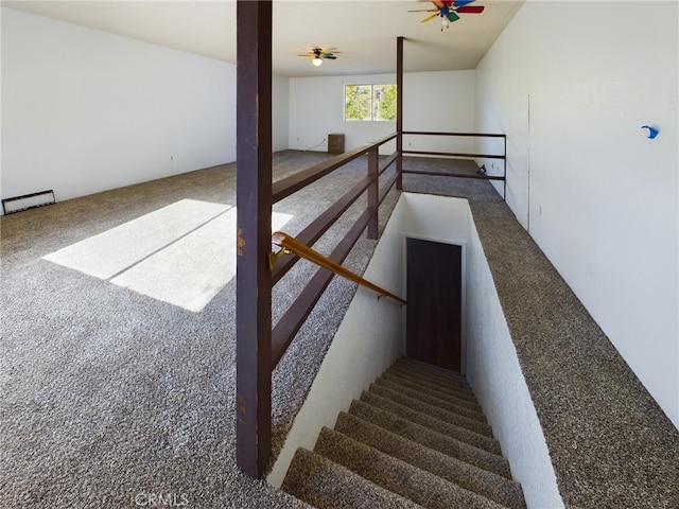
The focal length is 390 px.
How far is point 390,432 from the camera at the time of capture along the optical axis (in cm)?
207

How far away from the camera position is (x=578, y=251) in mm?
2400

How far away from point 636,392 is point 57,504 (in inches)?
81.0

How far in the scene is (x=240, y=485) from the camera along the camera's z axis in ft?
3.86

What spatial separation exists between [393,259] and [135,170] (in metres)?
4.36

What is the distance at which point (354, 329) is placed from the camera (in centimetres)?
256

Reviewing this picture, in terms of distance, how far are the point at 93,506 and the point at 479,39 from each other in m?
6.39

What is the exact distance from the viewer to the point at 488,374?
2887mm

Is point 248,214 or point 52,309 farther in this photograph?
point 52,309

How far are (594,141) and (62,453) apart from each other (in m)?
2.78

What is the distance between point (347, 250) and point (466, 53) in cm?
580

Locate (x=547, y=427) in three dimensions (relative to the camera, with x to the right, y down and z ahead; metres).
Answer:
(0.75, 0.63, 1.42)

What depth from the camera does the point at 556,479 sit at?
1215mm

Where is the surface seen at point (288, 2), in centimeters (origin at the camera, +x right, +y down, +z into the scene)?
(-50, -244, 379)

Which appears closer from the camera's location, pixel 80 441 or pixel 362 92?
pixel 80 441

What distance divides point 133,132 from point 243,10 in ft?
19.3

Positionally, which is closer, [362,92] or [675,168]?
[675,168]

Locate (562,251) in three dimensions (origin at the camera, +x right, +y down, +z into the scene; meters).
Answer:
(1.53, -0.02, 2.70)

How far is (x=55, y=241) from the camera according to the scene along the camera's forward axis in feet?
11.3

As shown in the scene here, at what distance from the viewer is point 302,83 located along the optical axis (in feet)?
34.4

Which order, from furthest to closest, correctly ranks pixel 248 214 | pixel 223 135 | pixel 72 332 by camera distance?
pixel 223 135 > pixel 72 332 > pixel 248 214

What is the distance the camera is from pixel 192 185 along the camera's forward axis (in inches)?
241

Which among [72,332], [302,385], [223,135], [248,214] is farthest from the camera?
[223,135]
